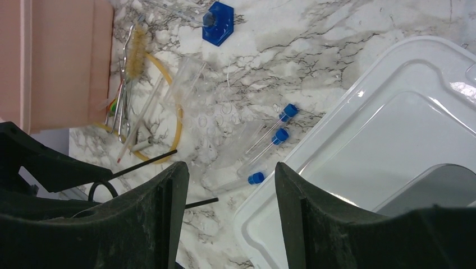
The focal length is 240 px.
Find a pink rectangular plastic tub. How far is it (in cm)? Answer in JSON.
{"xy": [56, 31], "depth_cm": 40.9}
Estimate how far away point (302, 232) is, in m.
0.08
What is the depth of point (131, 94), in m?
0.46
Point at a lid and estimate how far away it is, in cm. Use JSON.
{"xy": [397, 129], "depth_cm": 20.3}
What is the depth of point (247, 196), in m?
0.31
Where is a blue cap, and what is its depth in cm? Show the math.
Position in the image: (282, 135)
Edges: (273, 143), (286, 130)
Apparent size = √((286 - 273)² + (143 - 130)²) = 18 px
Real size ≈ 2.0 cm
Distance = focal length · real size / apparent size = 240 · 2.0 / 18 = 26.7 cm
